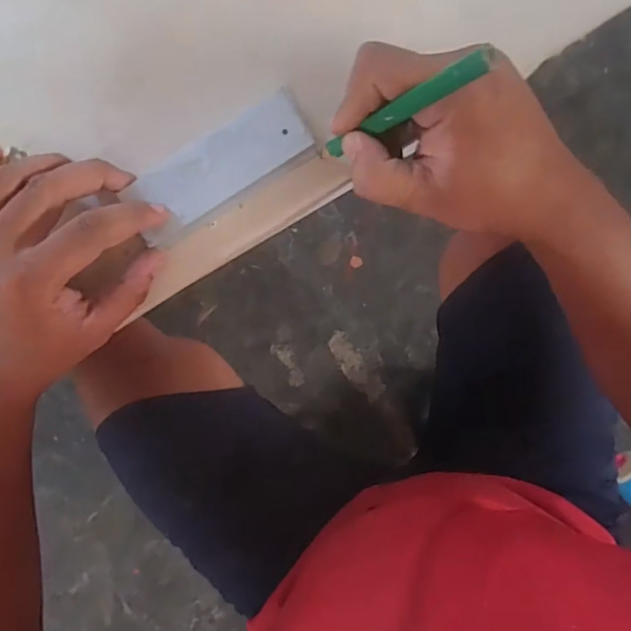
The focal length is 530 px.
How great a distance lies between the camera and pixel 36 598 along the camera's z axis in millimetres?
378

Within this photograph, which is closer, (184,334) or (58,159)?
(58,159)

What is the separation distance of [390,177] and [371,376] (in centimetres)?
66.0

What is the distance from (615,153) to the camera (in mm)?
872

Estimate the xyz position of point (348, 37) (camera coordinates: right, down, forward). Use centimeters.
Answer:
(2.1, -17.0, 32.5)

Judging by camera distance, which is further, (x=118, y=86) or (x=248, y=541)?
(x=248, y=541)

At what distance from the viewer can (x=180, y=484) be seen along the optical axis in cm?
56.7

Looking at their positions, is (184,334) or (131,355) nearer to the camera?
(131,355)

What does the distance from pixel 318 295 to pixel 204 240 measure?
0.565m

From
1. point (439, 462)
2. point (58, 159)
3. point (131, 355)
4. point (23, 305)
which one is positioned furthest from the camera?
point (439, 462)

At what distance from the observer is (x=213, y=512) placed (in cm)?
56.6

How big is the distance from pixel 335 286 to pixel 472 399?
1.229 ft

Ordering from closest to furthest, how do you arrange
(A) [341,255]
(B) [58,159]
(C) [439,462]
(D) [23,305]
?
(D) [23,305] → (B) [58,159] → (C) [439,462] → (A) [341,255]

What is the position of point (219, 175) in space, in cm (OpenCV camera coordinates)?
(-5.8, -8.4, 32.0)

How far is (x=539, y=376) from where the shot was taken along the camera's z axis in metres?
0.540

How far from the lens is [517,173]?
0.885 feet

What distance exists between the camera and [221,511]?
56.4 cm

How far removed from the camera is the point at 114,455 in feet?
1.867

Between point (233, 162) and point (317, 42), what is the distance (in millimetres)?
92

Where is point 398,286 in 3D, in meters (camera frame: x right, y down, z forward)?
(0.138, -0.048, 0.883)

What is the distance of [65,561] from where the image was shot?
37.96 inches

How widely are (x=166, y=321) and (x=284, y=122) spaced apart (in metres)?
0.642

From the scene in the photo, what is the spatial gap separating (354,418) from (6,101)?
28.02 inches
